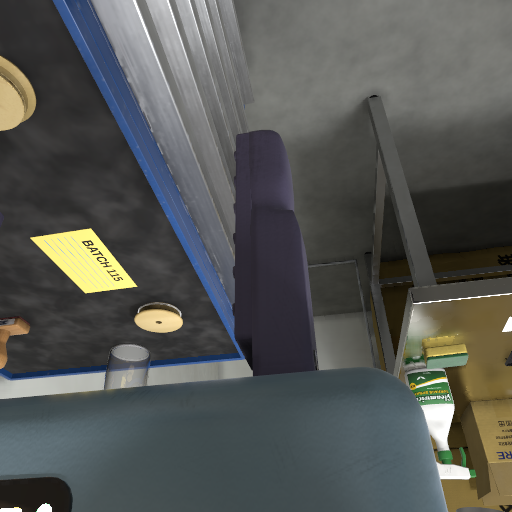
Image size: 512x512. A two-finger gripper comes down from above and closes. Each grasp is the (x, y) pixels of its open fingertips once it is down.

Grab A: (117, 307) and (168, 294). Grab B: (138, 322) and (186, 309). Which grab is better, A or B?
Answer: B

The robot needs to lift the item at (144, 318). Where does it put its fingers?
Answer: [[128, 311], [190, 316]]

